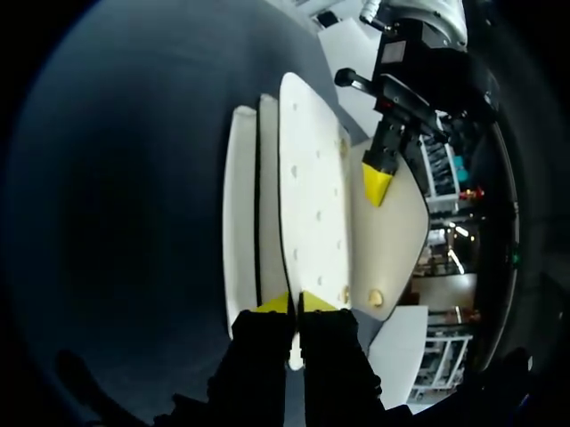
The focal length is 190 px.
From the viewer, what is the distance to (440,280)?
9.040 ft

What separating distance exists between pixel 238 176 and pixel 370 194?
121 millimetres

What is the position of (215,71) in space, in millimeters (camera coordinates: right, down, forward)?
(-76, -144, 128)

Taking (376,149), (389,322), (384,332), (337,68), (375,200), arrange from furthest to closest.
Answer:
(389,322) > (384,332) > (337,68) > (375,200) > (376,149)

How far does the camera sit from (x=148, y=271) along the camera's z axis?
85 mm

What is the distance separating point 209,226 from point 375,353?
0.49 m

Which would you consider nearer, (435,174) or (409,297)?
(435,174)

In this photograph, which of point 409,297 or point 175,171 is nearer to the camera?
point 175,171

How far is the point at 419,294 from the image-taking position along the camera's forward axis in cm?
301.6

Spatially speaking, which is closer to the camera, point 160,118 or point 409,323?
point 160,118

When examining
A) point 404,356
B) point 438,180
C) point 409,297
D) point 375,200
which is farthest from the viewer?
point 409,297

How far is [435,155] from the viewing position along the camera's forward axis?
1.82m

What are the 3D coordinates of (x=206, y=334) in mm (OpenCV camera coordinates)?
(-63, 82, 106)

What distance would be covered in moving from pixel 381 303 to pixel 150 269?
188 mm

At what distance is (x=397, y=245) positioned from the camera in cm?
14.6

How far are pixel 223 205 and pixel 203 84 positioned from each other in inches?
4.43

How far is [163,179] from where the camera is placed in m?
0.10

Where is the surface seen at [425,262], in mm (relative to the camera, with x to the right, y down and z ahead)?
(2597, 836, 3032)

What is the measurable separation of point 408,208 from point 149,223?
19.1 centimetres

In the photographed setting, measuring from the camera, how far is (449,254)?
2.68m

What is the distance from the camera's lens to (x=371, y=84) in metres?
0.11

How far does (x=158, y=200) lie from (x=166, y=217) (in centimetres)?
1.2

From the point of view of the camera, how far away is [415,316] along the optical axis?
0.47 meters
